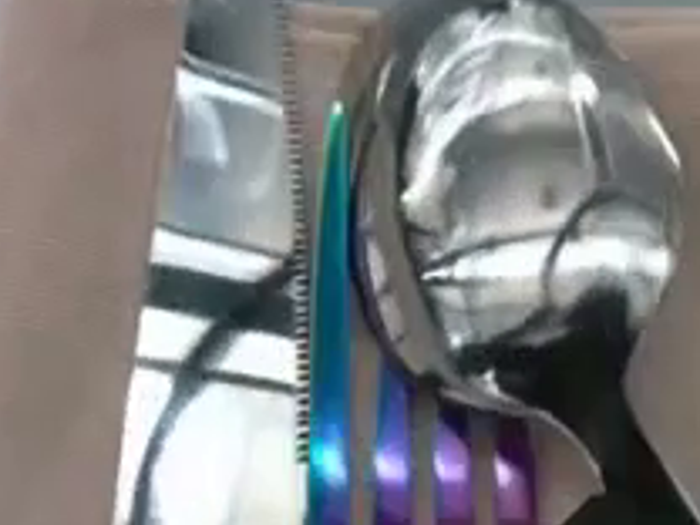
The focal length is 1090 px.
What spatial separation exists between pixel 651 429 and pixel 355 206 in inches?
1.58

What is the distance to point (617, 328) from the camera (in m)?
0.11

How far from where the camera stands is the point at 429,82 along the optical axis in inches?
4.61

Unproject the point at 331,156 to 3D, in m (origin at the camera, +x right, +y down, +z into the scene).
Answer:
(-0.001, -0.012, 0.128)

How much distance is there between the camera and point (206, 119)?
0.13 m

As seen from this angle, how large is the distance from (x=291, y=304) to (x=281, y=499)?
21mm

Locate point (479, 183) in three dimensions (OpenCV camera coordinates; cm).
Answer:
(1.3, -0.8, 11.1)

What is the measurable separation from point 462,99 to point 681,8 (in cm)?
4.5

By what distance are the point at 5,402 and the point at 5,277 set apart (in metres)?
0.01

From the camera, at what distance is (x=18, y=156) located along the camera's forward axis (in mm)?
135

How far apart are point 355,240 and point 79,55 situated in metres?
0.04

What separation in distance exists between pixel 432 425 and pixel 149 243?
0.04 metres

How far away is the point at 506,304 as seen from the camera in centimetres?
10.8

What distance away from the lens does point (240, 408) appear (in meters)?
0.12

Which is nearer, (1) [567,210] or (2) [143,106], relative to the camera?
(1) [567,210]

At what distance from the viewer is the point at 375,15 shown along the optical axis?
0.14m

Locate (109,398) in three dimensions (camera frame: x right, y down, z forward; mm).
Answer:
(-25, 15, 127)

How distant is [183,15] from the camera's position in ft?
0.47

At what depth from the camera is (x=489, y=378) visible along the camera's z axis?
4.27 inches
